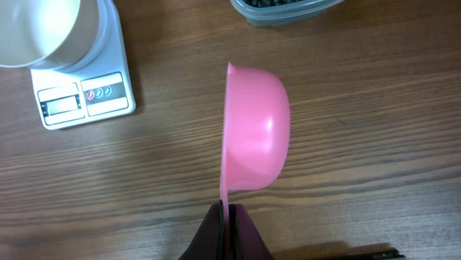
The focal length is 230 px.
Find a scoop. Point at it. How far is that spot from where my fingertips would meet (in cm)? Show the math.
Where the fingertips would meet: at (227, 215), depth ≈ 9.5 cm
Scoop: at (256, 109), depth ≈ 9.7 cm
Ahead = object depth - fingertip depth = 9.7 - 9.5 = 0.2 cm
Right of the fingertips ≈ 1.2 cm
Down from the fingertips ≈ -4.3 cm
Distance = √(ahead² + right² + down²) = √(0.2² + 1.2² + (-4.3)²) = 4.5 cm
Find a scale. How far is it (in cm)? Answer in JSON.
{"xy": [82, 91], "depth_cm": 35.2}
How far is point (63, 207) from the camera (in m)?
0.374
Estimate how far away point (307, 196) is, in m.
0.336
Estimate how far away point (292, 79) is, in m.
0.340
